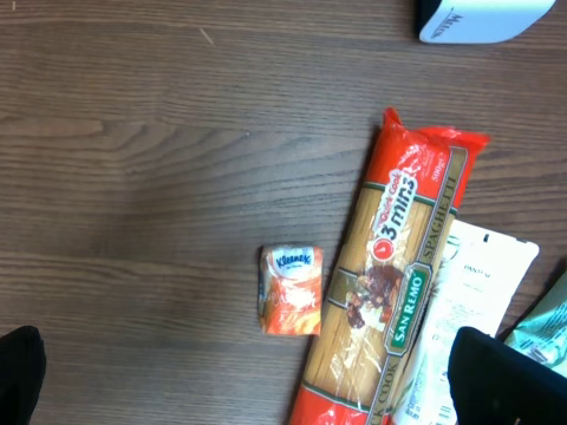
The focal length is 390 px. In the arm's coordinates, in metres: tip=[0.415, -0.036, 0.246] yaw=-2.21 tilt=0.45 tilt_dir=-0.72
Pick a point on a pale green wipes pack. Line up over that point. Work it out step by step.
Pale green wipes pack: pixel (565, 335)
Spot straight below the gripper: (227, 249)
Gap right in the image ≈ 0.292 m
Gap up in the image ≈ -0.071 m
Image right, in the arm's axes = (cos(yaw), sin(yaw)) = (cos(-2.21), sin(-2.21)) = (-0.597, -0.803)
Image up, in the arm's axes = (-sin(yaw), cos(yaw)) = (0.803, -0.597)
Move = gap right × image right + gap up × image up = 0.292 × (-0.597, -0.803) + (-0.071) × (0.803, -0.597) = (-0.231, -0.192) m
New position = tip + move = (0.415, -0.036) + (-0.231, -0.192) = (0.184, -0.228) m
Length of the move = √((-0.231)² + (-0.192)²) = 0.300 m
Lined up before moving (within 0.02 m)? 0.300 ≥ 0.02, so no
